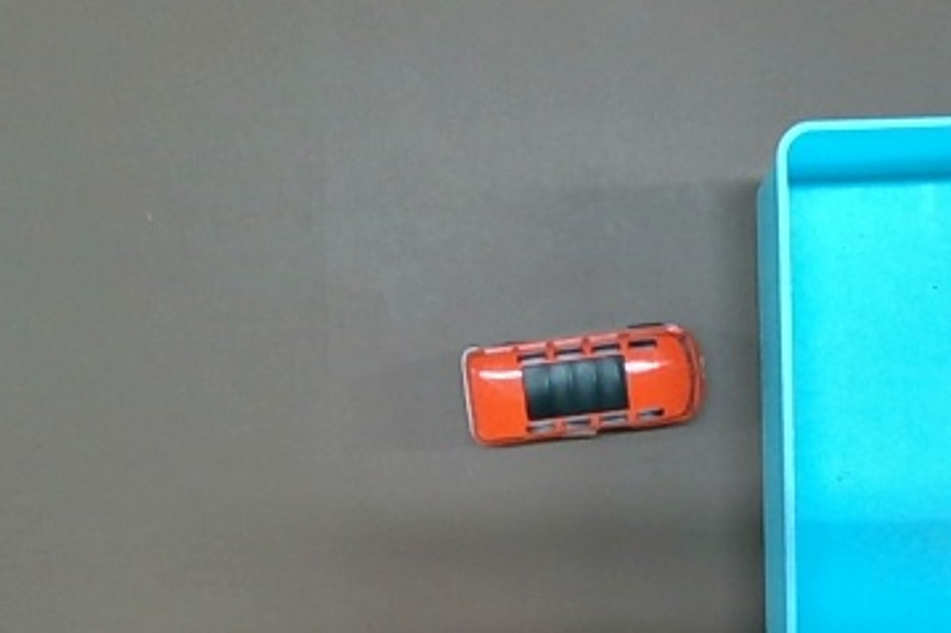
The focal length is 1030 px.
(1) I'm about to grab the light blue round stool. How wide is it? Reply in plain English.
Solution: I can't tell, because I don't see any light blue round stool.
